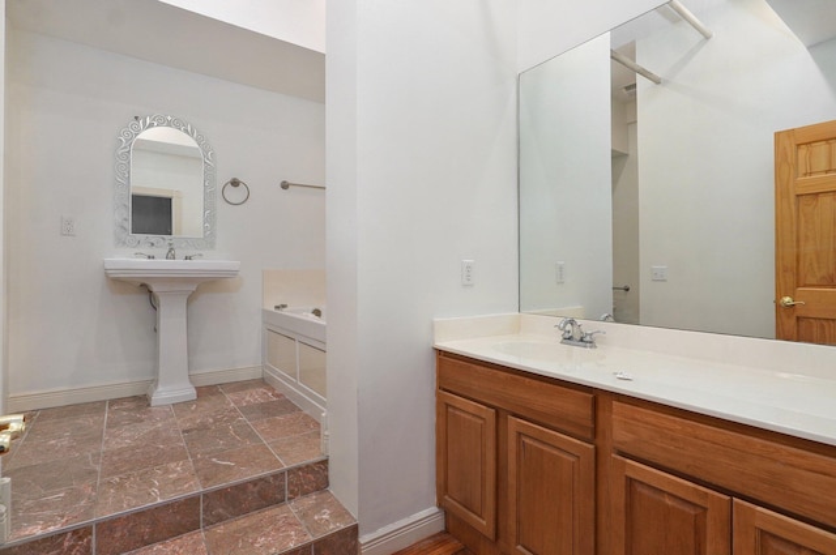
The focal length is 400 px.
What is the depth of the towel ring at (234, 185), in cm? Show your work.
Opposite edges: (220, 191), (250, 191)
Real size ≈ 23.5 cm
Size in pixels = 250 - 220 = 30 px
Depth = focal length * real size / size in pixels = 400 * 23.5 / 30 = 313.3 cm
